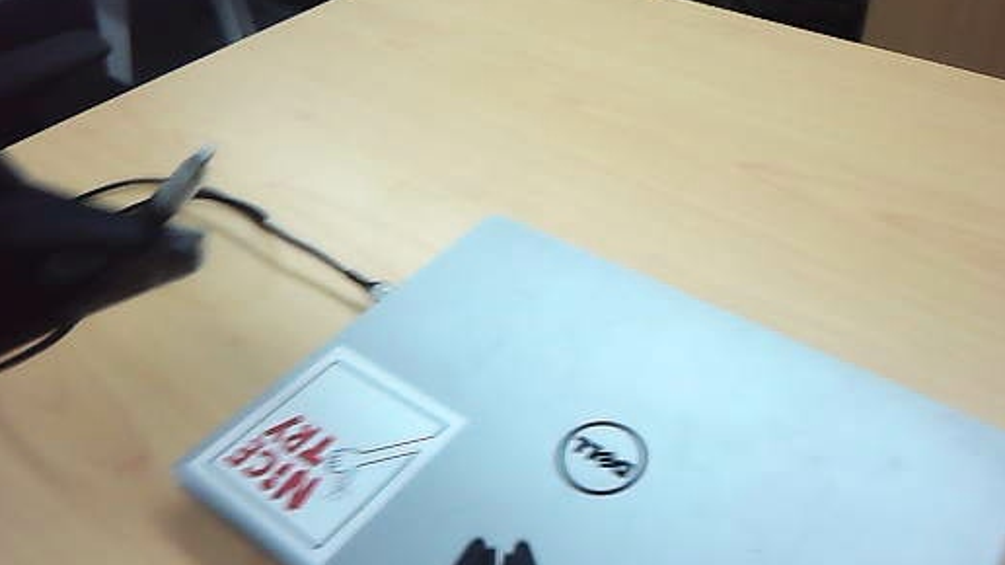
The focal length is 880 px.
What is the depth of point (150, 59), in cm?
229.4
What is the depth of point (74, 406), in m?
0.46
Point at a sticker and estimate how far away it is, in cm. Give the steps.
Position in the image: (316, 462)
Edges: (252, 519), (399, 382)
Size in the image = √((399 − 252)² + (519 − 382)²) = 201 px
Physical size ≈ 9.0 cm
Depth = focal length × physical size ÷ size in the image = 880 × 9.0 ÷ 201 = 39.4 cm
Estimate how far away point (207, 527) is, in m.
0.40
